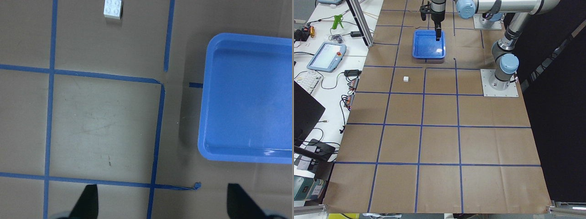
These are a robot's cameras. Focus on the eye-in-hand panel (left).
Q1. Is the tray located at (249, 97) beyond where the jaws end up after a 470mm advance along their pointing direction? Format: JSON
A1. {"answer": false}

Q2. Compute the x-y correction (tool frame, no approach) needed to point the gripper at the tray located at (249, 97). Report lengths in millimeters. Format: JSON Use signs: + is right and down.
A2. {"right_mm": 212, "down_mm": -50}

